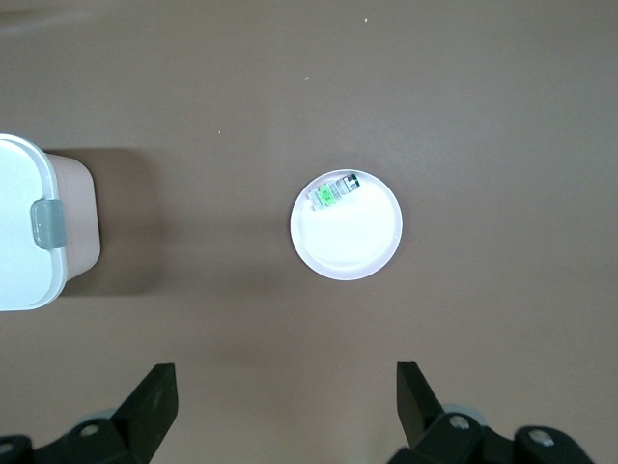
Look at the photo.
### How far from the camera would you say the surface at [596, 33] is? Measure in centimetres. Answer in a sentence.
The depth of the surface at [596, 33] is 57.9 centimetres.

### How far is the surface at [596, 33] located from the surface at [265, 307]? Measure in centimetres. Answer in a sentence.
Going straight from the surface at [596, 33] to the surface at [265, 307] covers 69.3 centimetres.

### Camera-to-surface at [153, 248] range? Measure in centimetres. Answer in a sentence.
The surface at [153, 248] appears at a camera distance of 65.1 centimetres.

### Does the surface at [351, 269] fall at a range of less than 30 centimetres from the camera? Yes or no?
No

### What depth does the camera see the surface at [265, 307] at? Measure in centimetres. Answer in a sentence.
From the lens, the surface at [265, 307] is about 66.1 centimetres away.

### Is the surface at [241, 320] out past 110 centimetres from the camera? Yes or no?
No

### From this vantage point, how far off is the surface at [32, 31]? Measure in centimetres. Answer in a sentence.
Looking through the camera, the surface at [32, 31] is about 60.4 centimetres away.

